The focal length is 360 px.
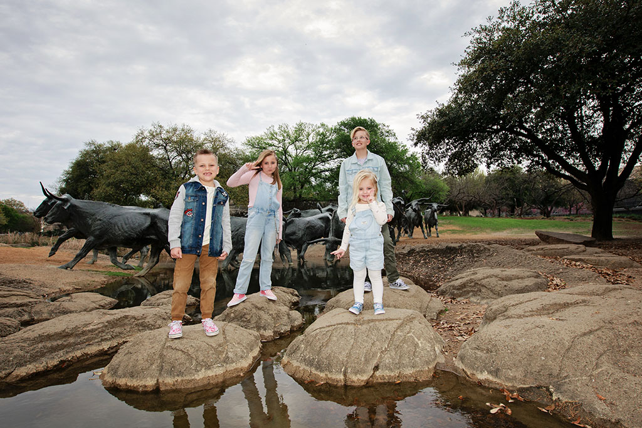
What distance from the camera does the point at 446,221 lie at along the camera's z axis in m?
34.0

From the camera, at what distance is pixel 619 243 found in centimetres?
1476

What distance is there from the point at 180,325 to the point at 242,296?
1.43m

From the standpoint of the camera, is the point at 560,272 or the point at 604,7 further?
the point at 604,7

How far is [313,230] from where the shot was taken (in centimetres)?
1295

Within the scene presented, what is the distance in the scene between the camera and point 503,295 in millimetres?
6211

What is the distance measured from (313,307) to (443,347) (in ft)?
8.90

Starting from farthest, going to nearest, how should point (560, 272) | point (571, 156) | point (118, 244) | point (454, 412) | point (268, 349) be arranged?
1. point (571, 156)
2. point (118, 244)
3. point (560, 272)
4. point (268, 349)
5. point (454, 412)

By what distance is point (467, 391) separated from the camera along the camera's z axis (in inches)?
126

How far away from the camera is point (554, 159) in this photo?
1573 cm

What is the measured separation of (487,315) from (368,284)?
67.2 inches

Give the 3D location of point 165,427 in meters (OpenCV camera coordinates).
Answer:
(-1.18, 1.62, 2.70)

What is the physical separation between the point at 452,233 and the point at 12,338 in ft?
86.0

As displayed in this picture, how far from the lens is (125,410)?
9.78 feet

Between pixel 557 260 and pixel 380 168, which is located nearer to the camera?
pixel 380 168

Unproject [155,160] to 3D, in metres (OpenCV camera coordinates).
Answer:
(-12.69, -4.14, 27.38)

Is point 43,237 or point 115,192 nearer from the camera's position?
point 43,237

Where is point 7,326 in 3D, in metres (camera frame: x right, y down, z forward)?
(-4.22, 1.51, 4.80)

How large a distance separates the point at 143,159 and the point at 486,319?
27.5 metres

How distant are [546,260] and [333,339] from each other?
693cm

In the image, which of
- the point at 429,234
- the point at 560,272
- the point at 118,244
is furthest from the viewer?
the point at 429,234

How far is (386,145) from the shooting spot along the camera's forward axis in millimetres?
40875

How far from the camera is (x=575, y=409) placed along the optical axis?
109 inches
